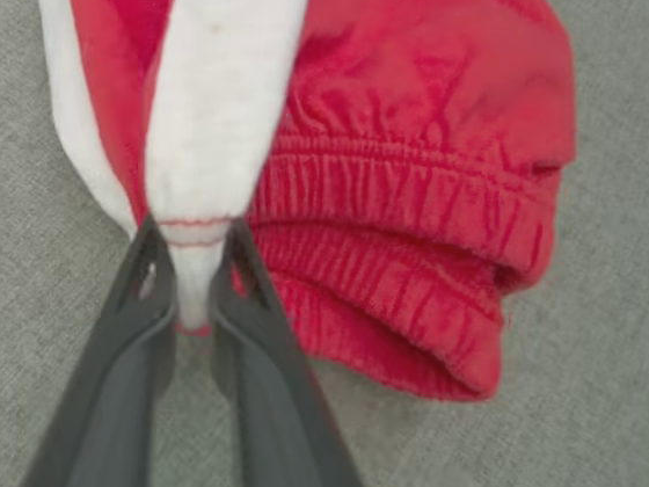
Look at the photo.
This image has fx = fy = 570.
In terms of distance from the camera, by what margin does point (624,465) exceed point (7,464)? 53 mm
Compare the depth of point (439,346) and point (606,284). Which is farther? point (606,284)
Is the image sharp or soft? Somewhat soft and blurry
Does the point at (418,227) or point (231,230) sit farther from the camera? the point at (418,227)
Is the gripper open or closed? Closed on the fabric
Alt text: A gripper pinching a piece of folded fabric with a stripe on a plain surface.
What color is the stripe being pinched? White
